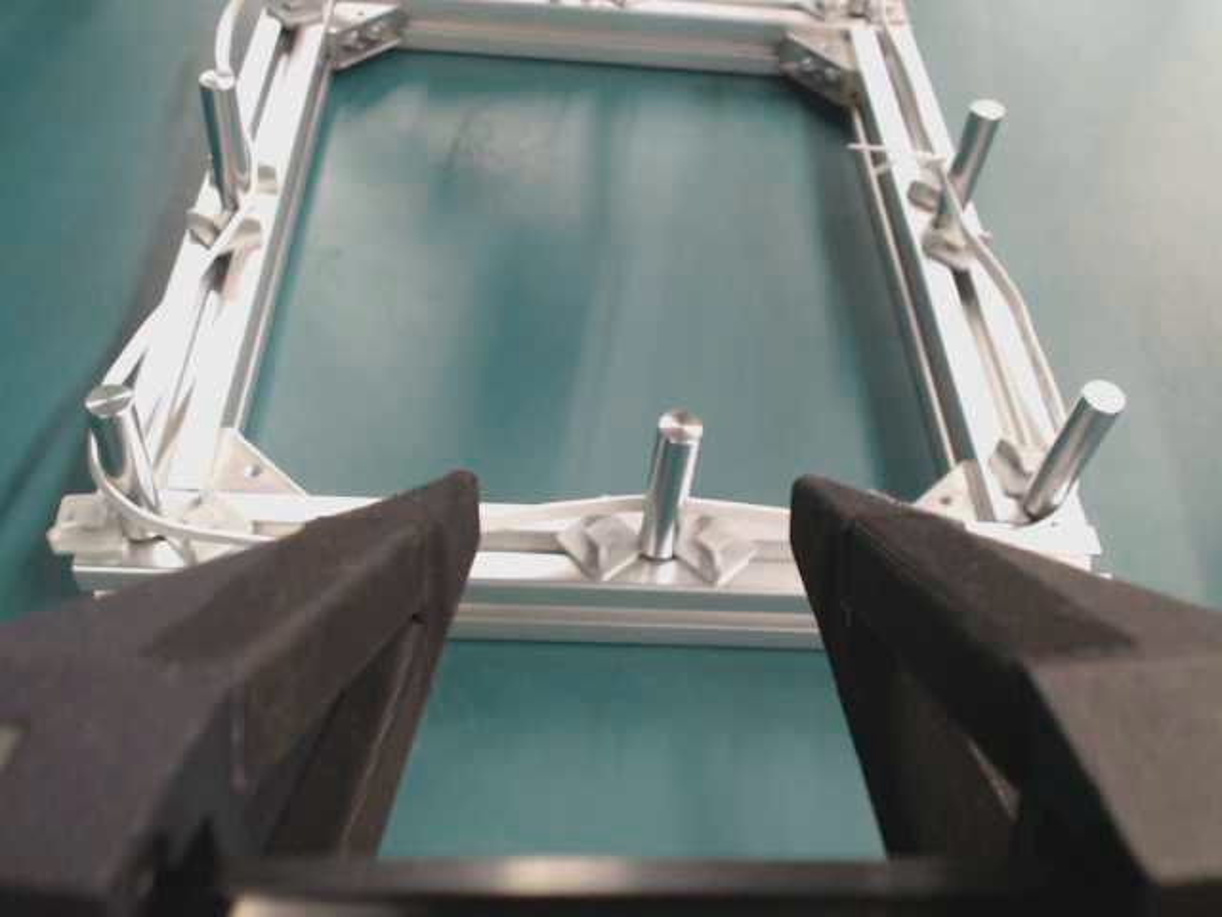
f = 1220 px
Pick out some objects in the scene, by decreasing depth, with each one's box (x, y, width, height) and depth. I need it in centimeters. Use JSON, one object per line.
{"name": "white cable", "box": [214, 0, 30, 75], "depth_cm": 56.2}
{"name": "white cable", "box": [938, 166, 127, 260], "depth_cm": 45.4}
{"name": "metal cylindrical peg", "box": [934, 99, 72, 130], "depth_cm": 44.2}
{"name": "metal cylindrical peg", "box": [199, 71, 53, 141], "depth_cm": 42.9}
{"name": "aluminum frame", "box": [48, 0, 1054, 646], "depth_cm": 42.2}
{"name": "white cable", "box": [103, 304, 59, 82], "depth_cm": 39.9}
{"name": "white cable", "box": [684, 497, 106, 28], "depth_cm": 37.3}
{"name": "white cable", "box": [481, 495, 162, 38], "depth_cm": 36.9}
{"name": "metal cylindrical peg", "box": [1022, 380, 105, 140], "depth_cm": 34.5}
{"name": "white cable", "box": [88, 434, 187, 112], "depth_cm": 34.1}
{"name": "metal cylindrical peg", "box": [640, 409, 63, 151], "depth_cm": 32.9}
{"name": "metal cylindrical peg", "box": [86, 384, 74, 157], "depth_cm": 31.5}

